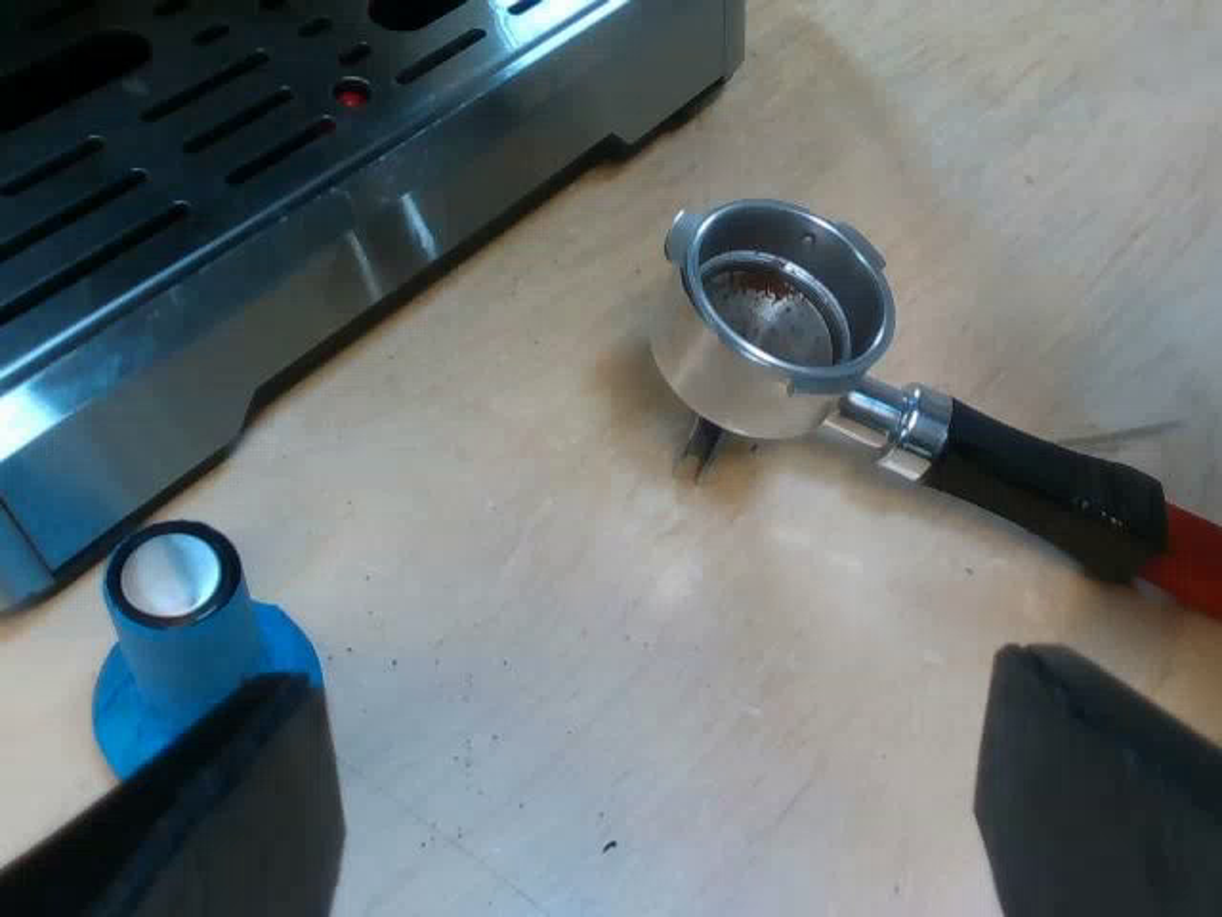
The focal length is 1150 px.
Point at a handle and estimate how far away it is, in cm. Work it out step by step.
Location: (1096, 507)
Opposite edges: (941, 453), (1166, 543)
Span in the image = √((1166 − 941)² + (543 − 453)²) = 242 px
Actual span ≈ 6.9 cm
Depth = focal length × actual span ÷ span in the image = 1150 × 6.9 ÷ 242 = 32.8 cm
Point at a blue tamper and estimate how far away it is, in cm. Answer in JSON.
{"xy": [193, 631], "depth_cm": 21.8}
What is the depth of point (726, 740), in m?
0.299
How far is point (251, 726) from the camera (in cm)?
10.1
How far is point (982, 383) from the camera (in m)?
0.384
